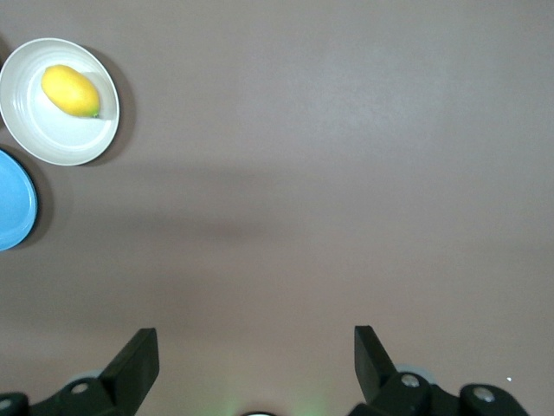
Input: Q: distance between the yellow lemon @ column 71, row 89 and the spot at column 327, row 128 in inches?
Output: 15.7 in
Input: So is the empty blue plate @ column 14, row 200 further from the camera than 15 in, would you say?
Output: yes
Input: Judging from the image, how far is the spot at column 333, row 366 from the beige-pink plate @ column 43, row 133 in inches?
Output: 26.9 in
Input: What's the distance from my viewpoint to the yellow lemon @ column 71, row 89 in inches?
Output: 19.6 in
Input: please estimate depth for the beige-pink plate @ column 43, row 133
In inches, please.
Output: 22.5 in
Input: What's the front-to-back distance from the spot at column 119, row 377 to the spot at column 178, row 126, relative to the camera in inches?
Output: 17.8 in
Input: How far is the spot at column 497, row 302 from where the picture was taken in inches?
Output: 24.2 in
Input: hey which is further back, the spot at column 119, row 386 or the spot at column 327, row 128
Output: the spot at column 327, row 128
